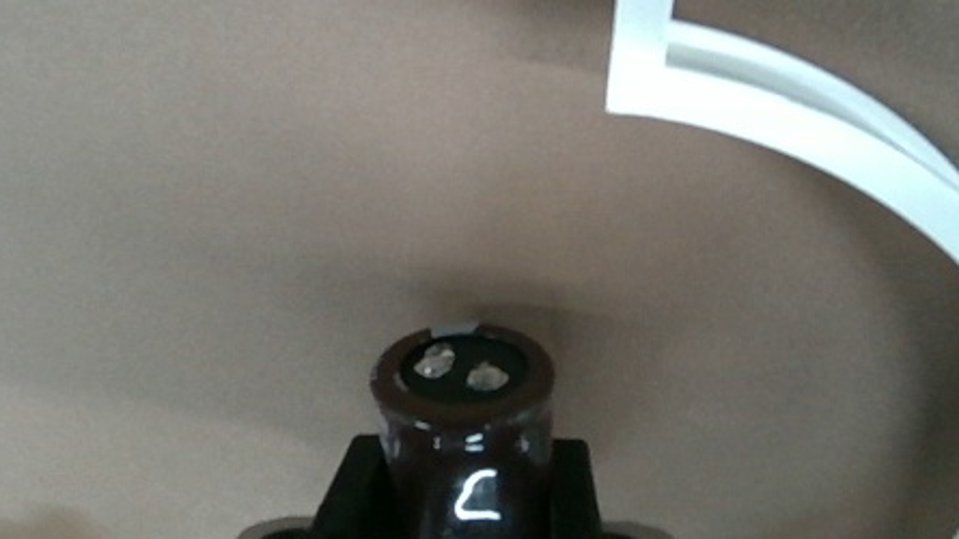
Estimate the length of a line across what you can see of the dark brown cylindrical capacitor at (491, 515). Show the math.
Physical size ≈ 2.4 cm
Edge pixels: (399, 515), (546, 515)
Apparent size = 546 − 399 = 147 px
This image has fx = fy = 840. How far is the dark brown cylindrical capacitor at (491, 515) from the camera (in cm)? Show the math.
Depth = focal length × physical size ÷ apparent size = 840 × 2.4 ÷ 147 = 13.7 cm
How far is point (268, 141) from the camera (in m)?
0.151
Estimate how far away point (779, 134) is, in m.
0.111
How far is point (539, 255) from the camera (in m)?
0.153
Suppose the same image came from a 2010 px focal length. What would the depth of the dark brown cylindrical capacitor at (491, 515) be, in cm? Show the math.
Depth = focal length × physical size ÷ apparent size = 2010 × 2.4 ÷ 147 = 32.8 cm
